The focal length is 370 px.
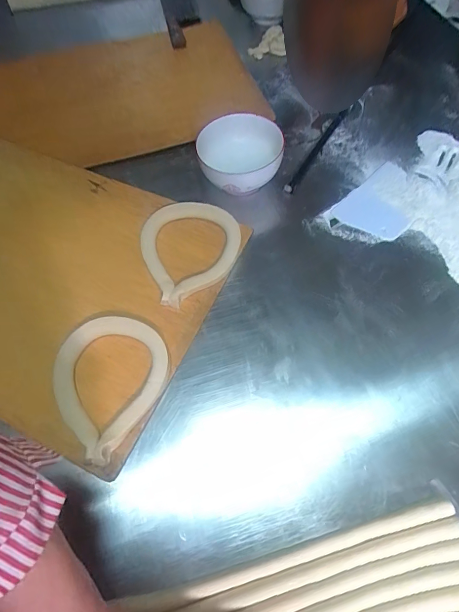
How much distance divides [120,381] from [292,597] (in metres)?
0.294

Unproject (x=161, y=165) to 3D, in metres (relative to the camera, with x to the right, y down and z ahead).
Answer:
(-0.126, -0.260, 0.693)

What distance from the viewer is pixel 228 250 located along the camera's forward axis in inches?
22.25

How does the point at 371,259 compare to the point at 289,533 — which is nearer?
the point at 289,533

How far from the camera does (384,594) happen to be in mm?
349

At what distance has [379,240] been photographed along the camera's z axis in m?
0.576

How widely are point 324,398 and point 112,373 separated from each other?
270mm

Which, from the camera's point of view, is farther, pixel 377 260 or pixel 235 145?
pixel 235 145

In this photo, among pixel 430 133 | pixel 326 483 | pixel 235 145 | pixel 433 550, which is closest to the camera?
pixel 433 550

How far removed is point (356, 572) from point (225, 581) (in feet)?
0.414

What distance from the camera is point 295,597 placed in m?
0.352

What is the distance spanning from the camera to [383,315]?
51.5 centimetres

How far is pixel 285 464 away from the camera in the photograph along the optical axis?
436mm

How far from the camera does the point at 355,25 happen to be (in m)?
0.708

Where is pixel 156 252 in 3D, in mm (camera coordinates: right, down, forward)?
(-113, -82, 576)

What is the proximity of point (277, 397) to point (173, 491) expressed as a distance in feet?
0.536

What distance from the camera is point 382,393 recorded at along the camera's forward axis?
468 mm

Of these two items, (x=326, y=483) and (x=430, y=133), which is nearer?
(x=326, y=483)

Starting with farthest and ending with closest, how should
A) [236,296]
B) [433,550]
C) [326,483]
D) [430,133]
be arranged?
[430,133]
[236,296]
[326,483]
[433,550]

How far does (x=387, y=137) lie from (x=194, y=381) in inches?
22.67

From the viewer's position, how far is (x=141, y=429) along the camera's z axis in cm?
44.7

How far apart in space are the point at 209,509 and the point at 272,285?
11.81 inches

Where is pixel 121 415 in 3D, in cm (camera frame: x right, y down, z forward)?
(-12.9, 13.0, 44.4)
